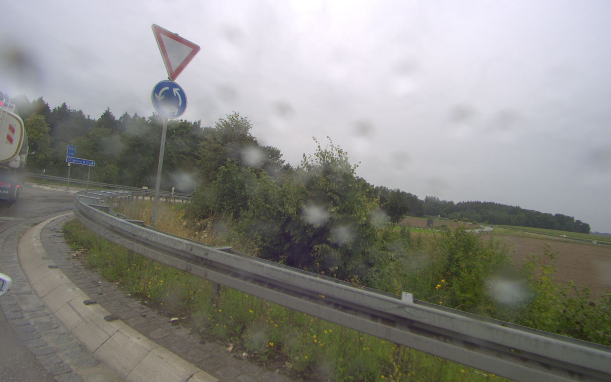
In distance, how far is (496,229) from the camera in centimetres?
529

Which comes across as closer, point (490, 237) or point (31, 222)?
point (490, 237)

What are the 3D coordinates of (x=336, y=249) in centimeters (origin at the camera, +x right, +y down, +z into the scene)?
(73, 117, 767)

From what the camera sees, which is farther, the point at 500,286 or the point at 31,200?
the point at 31,200

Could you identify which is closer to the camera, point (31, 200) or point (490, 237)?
point (490, 237)

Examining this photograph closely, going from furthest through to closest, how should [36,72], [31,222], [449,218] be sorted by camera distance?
1. [36,72]
2. [31,222]
3. [449,218]

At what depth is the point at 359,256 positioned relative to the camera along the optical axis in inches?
289

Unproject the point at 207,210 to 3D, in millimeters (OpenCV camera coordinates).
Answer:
(-4454, 484, 14002)

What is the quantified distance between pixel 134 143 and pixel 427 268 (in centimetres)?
4687

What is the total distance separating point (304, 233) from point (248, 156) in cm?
1298

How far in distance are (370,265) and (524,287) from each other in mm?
4087

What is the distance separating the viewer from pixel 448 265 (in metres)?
5.32

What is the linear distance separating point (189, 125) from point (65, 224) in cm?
471

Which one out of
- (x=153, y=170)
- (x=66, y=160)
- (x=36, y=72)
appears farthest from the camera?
(x=153, y=170)

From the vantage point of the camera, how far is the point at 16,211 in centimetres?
904

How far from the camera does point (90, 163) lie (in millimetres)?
27153

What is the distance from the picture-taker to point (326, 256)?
727cm

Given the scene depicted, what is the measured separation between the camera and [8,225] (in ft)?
23.7

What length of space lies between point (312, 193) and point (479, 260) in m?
4.07

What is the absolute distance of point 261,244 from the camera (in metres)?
8.31

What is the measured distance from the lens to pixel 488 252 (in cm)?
535

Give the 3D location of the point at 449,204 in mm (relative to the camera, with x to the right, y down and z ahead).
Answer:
(2529, 77, 5569)

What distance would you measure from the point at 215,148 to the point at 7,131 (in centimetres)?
1069
